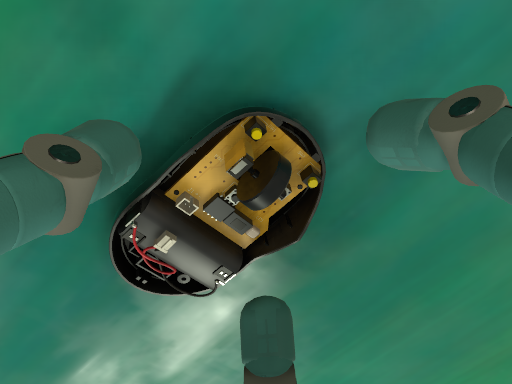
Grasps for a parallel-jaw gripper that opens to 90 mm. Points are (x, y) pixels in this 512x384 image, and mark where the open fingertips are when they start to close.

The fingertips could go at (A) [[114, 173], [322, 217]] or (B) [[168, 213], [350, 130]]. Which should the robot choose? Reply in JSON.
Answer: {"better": "A", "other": "finger_hits_object"}

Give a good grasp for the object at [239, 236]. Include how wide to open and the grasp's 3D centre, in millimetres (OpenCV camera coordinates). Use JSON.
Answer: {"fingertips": [[127, 154], [283, 256]], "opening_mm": 85, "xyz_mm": [-18, 8, 195]}

